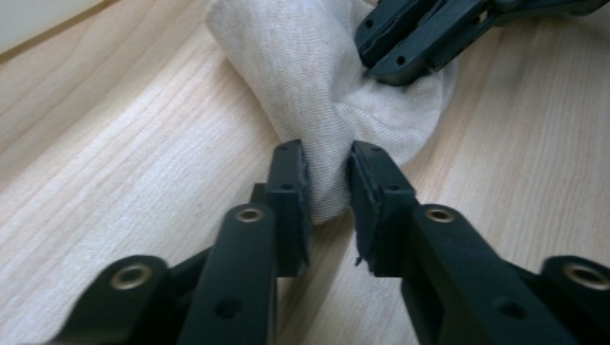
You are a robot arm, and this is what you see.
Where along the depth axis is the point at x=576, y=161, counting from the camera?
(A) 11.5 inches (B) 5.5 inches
B
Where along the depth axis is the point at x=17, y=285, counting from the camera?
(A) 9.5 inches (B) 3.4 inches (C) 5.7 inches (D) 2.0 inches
B
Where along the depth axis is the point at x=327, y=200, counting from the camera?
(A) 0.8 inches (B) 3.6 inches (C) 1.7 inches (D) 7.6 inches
B
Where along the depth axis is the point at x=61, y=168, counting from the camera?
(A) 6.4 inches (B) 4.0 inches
B
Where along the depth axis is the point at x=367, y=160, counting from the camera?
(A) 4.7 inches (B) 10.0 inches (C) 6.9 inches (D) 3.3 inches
D
